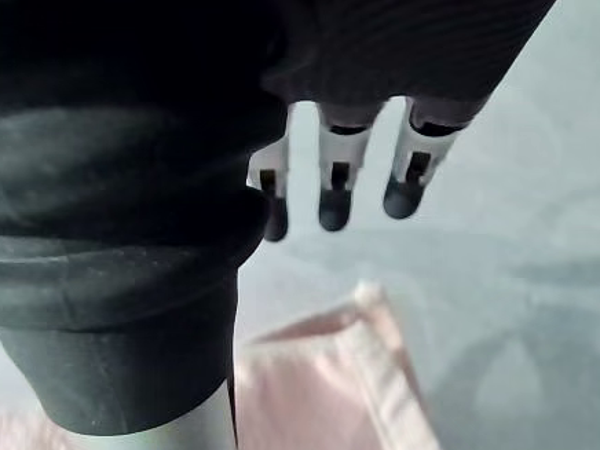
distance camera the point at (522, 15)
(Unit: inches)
~2.7 in
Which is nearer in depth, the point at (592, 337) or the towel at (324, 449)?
The towel at (324, 449)
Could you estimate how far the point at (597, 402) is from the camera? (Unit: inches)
~9.7 in
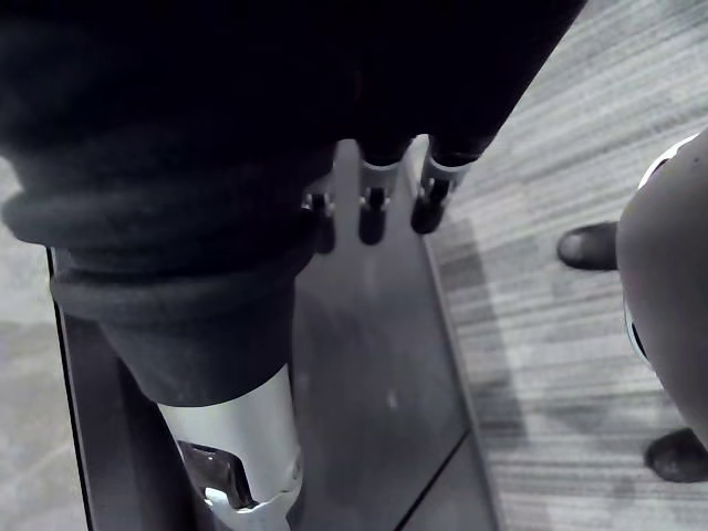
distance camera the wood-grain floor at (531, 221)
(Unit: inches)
~22.7 in
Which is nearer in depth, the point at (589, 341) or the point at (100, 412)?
The point at (100, 412)
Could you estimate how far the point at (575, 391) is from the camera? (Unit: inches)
~21.3 in
